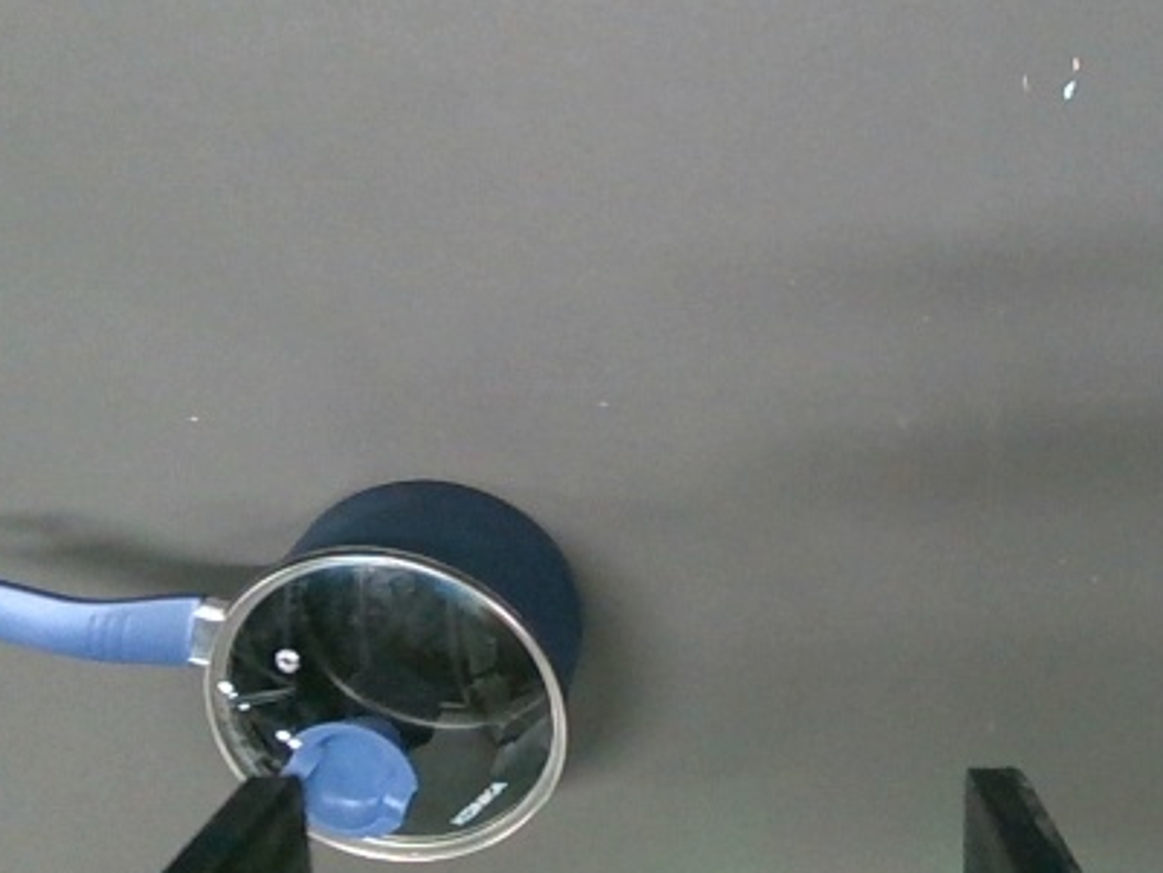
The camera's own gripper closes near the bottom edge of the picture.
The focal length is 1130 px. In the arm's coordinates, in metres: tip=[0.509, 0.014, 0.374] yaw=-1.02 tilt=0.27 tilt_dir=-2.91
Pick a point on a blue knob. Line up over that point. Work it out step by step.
Blue knob: at (358, 778)
Spot straight below the gripper: (758, 276)
Offset right in the image ~ -0.184 m
Offset up in the image ~ -0.219 m
Image right, in the arm's axes = (cos(yaw), sin(yaw)) = (cos(-1.02), sin(-1.02)) = (0.523, -0.852)
Image up, in the arm's axes = (-sin(yaw), cos(yaw)) = (0.852, 0.523)
Move = offset right * image right + offset up * image up = -0.184 * (0.523, -0.852) + (-0.219) * (0.852, 0.523) = (-0.283, 0.042) m
New position = tip + move = (0.509, 0.014) + (-0.283, 0.042) = (0.226, 0.056) m
Distance to move = sqrt((-0.283)**2 + 0.042**2) = 0.286 m
Already lined up (within 0.02 m)? 0.286 >= 0.02, so no
